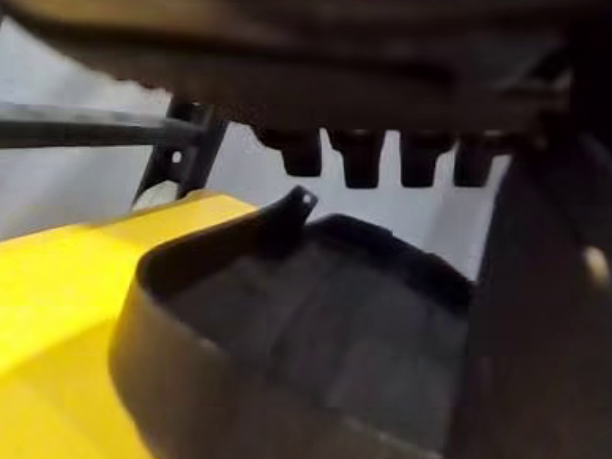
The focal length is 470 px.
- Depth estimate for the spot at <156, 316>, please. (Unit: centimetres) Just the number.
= 12.7
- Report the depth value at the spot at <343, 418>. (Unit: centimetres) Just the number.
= 10.0
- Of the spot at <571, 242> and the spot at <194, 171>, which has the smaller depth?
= spot at <571, 242>
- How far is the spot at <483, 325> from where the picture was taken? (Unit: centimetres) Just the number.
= 6.5
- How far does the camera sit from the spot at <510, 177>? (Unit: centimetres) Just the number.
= 6.2
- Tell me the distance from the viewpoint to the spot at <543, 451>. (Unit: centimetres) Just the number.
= 5.4
